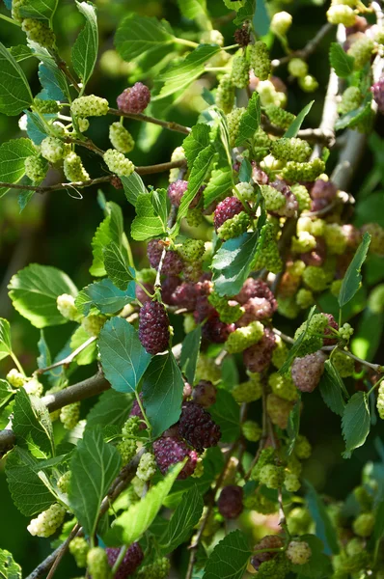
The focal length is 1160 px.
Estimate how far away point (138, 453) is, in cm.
57.2
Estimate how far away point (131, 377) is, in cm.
57.7
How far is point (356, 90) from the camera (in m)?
0.675
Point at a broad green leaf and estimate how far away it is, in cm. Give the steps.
Pixel: (92, 477)
Edges: (85, 533), (99, 427)
Apparent size = sqrt((99 - 85)^2 + (533 - 427)^2) = 107 px
Physical size ≈ 4.6 cm
Distance from the camera = focal length * physical size / apparent size = 1160 * 4.6 / 107 = 49.9 cm
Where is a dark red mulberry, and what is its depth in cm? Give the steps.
Pixel: (153, 327)
Edges: (151, 302), (156, 353)
Apparent size = sqrt((156 - 151)^2 + (353 - 302)^2) = 51 px
Physical size ≈ 2.5 cm
Distance from the camera = focal length * physical size / apparent size = 1160 * 2.5 / 51 = 56.9 cm
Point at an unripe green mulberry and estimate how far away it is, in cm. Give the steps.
Pixel: (290, 150)
Edges: (271, 148), (311, 151)
Apparent size = sqrt((311 - 271)^2 + (151 - 148)^2) = 40 px
Physical size ≈ 2.0 cm
Distance from the camera = focal length * physical size / apparent size = 1160 * 2.0 / 40 = 58.0 cm
